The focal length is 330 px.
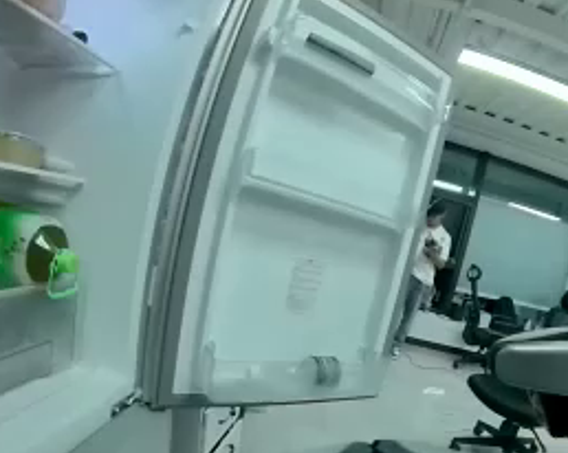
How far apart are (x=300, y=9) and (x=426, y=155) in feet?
1.219

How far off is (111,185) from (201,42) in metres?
0.275

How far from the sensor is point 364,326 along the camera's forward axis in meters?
0.677

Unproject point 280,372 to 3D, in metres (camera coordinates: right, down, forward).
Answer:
(-0.014, 0.263, 0.571)

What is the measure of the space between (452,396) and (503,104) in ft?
10.145

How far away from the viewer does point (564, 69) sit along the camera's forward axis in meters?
1.992

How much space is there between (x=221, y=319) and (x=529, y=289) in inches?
160.20

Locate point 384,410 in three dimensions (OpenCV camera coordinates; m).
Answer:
(0.654, 1.283, 2.004)

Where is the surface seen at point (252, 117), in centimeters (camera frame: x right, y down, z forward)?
(-5.2, -16.9, 52.7)

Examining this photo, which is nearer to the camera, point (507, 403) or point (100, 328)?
point (100, 328)

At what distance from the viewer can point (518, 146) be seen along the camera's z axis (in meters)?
3.268

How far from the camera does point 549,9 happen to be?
62.14 inches

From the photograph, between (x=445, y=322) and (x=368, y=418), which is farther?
(x=445, y=322)

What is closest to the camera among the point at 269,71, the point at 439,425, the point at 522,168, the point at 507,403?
the point at 269,71

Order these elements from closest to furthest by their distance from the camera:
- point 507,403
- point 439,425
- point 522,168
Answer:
point 507,403, point 439,425, point 522,168

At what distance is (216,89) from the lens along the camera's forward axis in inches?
20.83

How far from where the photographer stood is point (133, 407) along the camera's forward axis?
546 millimetres

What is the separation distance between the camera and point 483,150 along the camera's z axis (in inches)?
137.24

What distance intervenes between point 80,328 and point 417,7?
9.257 ft

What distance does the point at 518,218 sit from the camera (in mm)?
3325

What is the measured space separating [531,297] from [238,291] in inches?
160.66

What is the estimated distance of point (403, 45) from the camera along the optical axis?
0.621 metres

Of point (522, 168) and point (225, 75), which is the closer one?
point (225, 75)
